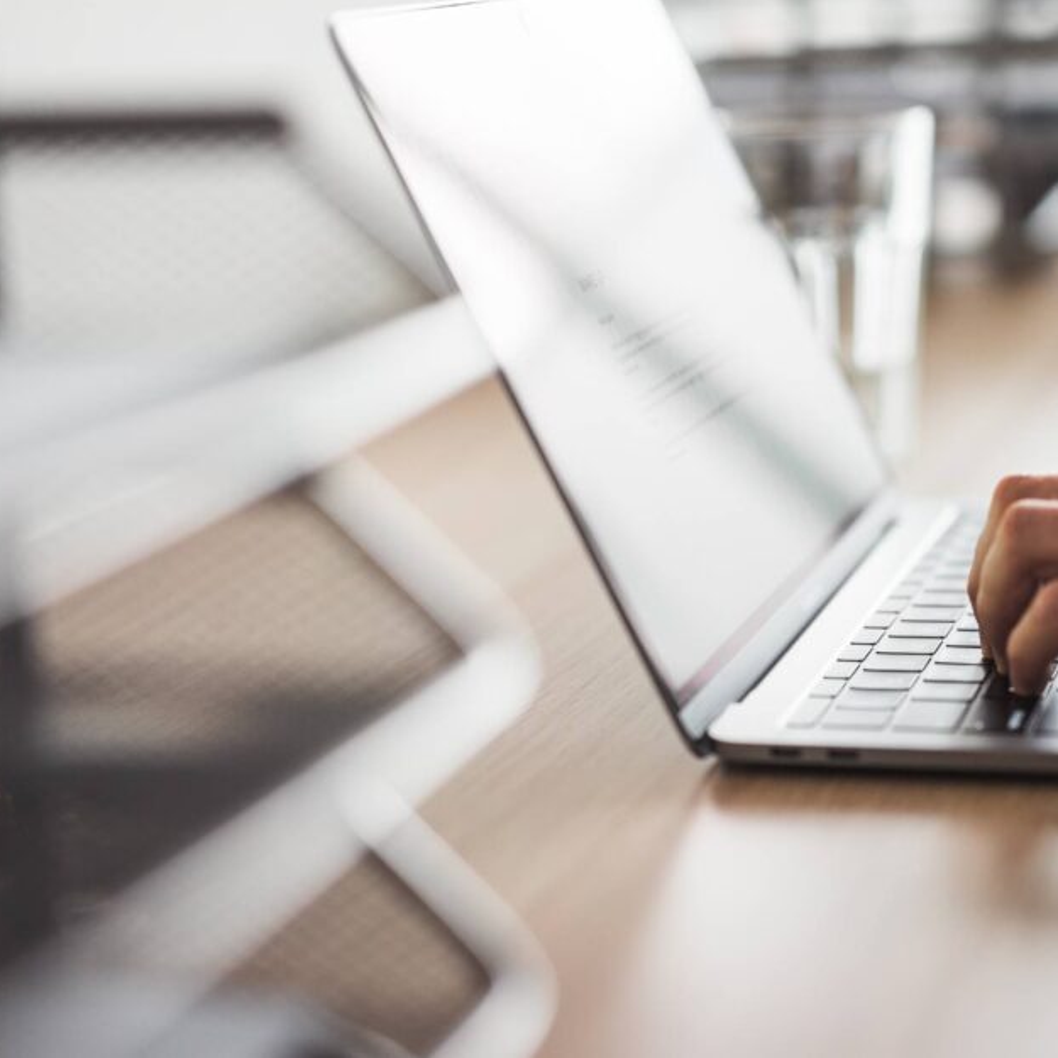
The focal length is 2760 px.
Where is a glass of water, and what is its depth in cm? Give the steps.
Location: (855, 239)
Endpoints: (820, 114), (906, 451)
Apparent size = √((906 - 820)² + (451 - 114)²) = 348 px
Physical size ≈ 12.8 cm
Distance = focal length · physical size / apparent size = 2760 · 12.8 / 348 = 101.5 cm
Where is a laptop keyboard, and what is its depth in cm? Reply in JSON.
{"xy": [964, 689], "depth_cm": 70.0}
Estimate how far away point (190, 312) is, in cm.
102.2
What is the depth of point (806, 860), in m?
0.639
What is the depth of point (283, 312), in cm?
112.6
